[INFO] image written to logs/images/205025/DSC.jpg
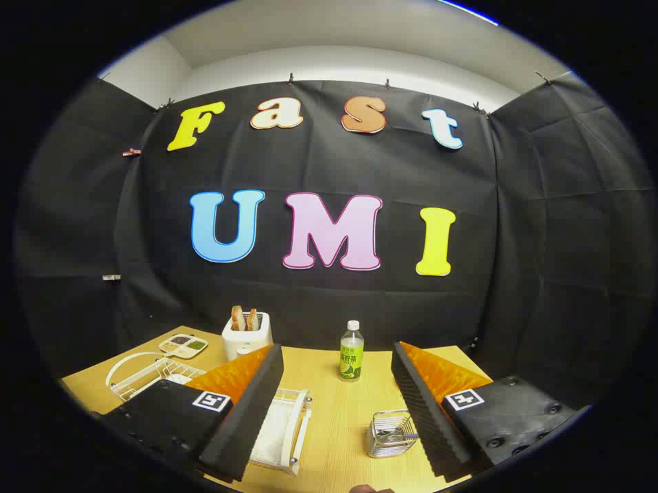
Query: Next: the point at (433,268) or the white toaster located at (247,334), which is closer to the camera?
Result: The white toaster located at (247,334)
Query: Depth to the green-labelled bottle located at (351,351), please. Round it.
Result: 49 centimetres
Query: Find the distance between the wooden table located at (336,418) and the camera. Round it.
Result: 35 centimetres
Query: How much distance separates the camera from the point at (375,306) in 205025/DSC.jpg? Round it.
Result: 77 centimetres
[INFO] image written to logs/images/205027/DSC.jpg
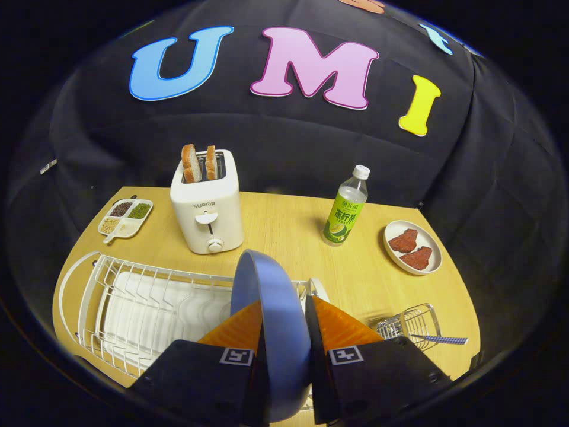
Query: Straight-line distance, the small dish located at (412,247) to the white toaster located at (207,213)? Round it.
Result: 50 centimetres
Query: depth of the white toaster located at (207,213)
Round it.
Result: 29 centimetres
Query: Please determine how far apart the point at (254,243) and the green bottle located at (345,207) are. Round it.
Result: 21 centimetres
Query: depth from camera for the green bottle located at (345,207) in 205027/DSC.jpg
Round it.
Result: 36 centimetres
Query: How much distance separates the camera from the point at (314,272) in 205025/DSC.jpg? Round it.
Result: 77 centimetres
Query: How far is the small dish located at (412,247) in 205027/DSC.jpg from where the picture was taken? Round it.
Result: 43 centimetres
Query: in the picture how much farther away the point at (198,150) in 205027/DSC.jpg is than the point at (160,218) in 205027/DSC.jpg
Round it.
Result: 7 centimetres
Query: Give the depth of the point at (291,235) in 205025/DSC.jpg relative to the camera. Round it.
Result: 77 centimetres
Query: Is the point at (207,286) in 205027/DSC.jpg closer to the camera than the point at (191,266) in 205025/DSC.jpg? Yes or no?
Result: Yes
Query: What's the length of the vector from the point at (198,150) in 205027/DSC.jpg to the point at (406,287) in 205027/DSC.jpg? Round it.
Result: 68 centimetres
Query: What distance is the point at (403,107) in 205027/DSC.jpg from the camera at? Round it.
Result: 46 centimetres
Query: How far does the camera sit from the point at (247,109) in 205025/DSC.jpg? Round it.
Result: 79 centimetres
